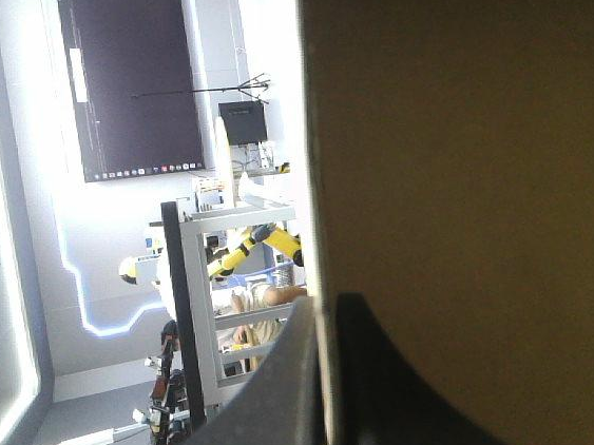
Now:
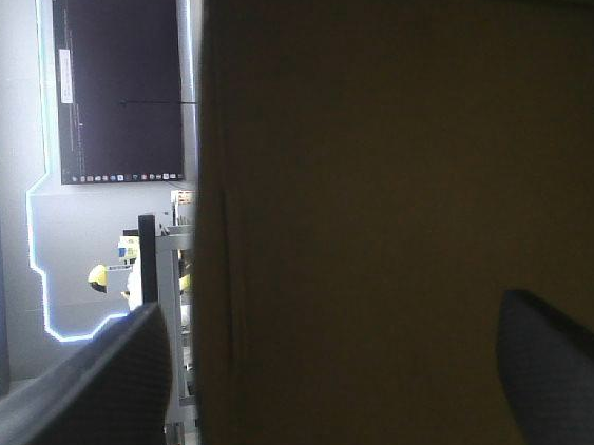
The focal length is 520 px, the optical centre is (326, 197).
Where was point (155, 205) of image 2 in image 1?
[177, 194]
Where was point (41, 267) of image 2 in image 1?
[73, 265]
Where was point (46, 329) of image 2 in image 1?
[84, 326]
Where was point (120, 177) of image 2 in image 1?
[141, 171]
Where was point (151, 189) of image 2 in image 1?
[172, 180]
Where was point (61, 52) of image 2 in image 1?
[71, 51]
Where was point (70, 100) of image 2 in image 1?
[84, 99]
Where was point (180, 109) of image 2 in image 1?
[193, 97]
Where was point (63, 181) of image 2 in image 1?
[86, 180]
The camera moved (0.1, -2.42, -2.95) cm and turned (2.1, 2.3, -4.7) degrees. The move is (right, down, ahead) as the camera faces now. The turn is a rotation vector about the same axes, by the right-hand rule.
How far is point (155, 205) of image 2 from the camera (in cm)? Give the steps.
In image 1: (177, 194)
Lens distortion: small
Without the rotation = (177, 194) rotated by (-2.1, -2.3, 4.7) degrees = (154, 200)
Disparity in y = 200 - 205 = -5 px, too small to triangulate
Depth by eye ~ 436.6 cm
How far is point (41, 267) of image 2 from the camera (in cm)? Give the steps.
In image 1: (73, 265)
Lens distortion: small
Without the rotation = (73, 265) rotated by (-2.1, -2.3, 4.7) degrees = (40, 264)
Disparity in y = 264 - 267 = -3 px, too small to triangulate
Depth by eye ~ 402.8 cm
